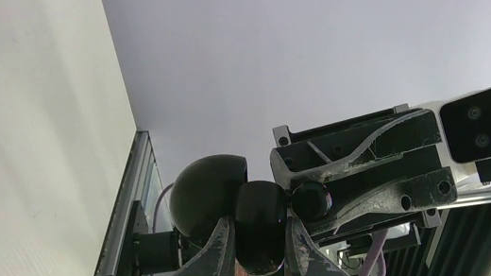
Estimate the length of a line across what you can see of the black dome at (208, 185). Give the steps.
Real span: about 3.8 cm
Edges: (186, 239), (222, 154)
Span in pixels = sqrt((222 - 186)^2 + (239 - 154)^2) = 92 px
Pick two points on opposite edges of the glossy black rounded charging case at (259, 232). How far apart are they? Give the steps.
Real span: about 3.5 cm
Edges: (257, 274), (263, 181)
Span in pixels = sqrt((263 - 257)^2 + (274 - 181)^2) = 93 px
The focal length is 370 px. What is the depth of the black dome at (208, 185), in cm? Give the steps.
Distance = focal length * real span / span in pixels = 370 * 3.8 / 92 = 15.3 cm
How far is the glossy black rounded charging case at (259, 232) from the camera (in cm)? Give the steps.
Distance = focal length * real span / span in pixels = 370 * 3.5 / 93 = 13.9 cm
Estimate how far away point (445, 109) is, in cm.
24.1
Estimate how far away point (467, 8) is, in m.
0.718
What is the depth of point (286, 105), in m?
0.791
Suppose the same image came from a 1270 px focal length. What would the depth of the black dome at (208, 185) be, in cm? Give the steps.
Distance = focal length * real span / span in pixels = 1270 * 3.8 / 92 = 52.5 cm
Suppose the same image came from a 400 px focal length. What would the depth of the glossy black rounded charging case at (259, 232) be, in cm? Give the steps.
Distance = focal length * real span / span in pixels = 400 * 3.5 / 93 = 15.1 cm
